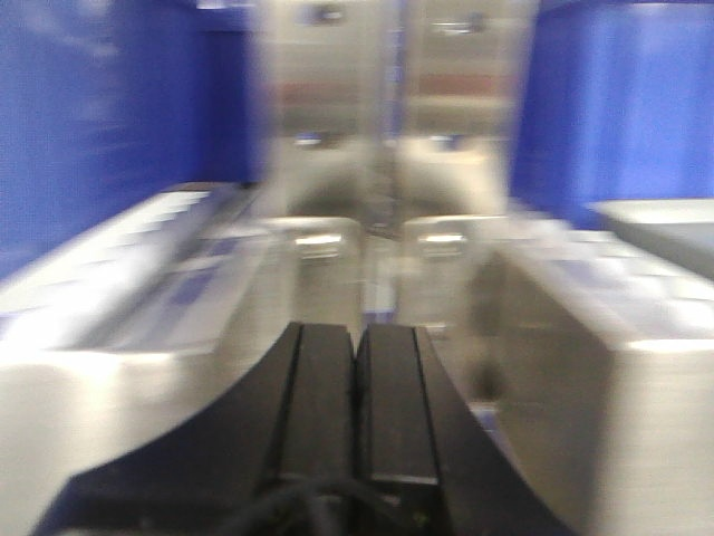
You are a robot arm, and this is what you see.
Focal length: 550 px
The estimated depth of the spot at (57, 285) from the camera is 26.6 cm.
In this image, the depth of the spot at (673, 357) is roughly 17.3 cm.
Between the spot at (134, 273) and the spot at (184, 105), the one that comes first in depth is the spot at (134, 273).
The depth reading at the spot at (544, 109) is 44.3 cm.
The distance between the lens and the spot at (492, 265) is 28.4 cm.
